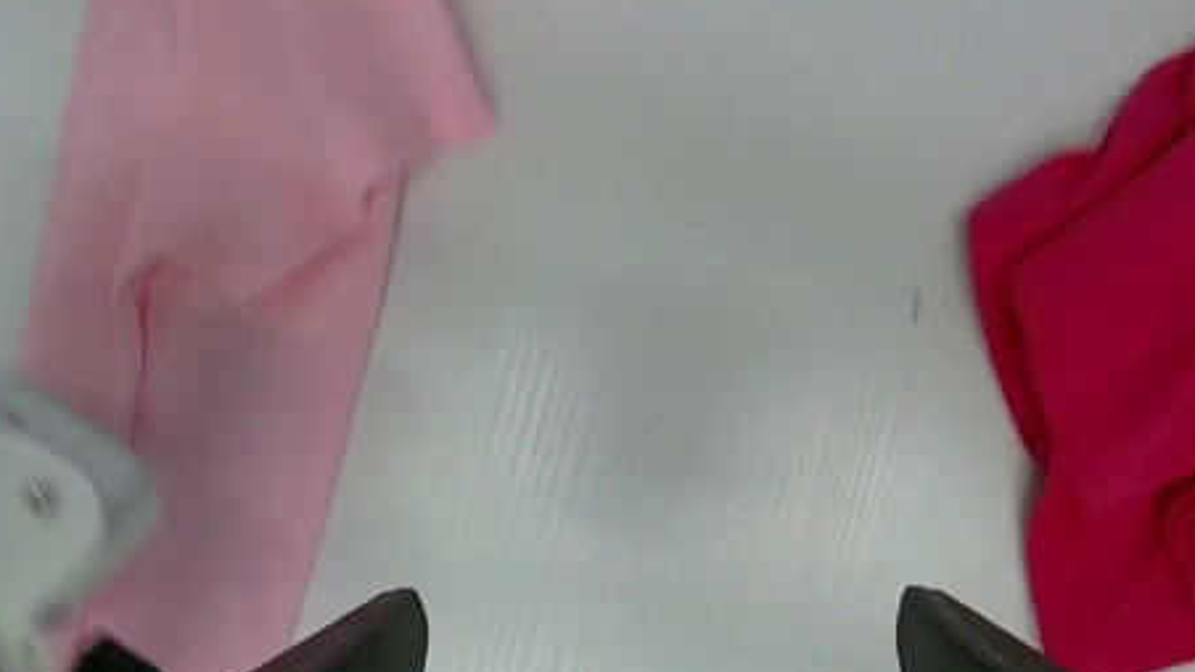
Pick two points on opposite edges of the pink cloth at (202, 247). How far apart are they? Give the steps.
Real size ≈ 12.6 cm
Edges: (51, 220), (384, 281)
Size in the image = √((384 − 51)² + (281 − 220)²) = 339 px
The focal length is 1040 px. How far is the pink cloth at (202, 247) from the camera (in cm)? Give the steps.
Depth = focal length × real size ÷ size in the image = 1040 × 12.6 ÷ 339 = 38.7 cm
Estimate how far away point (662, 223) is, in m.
0.388
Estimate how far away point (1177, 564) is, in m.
0.397
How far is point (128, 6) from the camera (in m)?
0.372
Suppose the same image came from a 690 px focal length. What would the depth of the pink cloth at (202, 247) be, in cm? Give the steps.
Depth = focal length × real size ÷ size in the image = 690 × 12.6 ÷ 339 = 25.6 cm
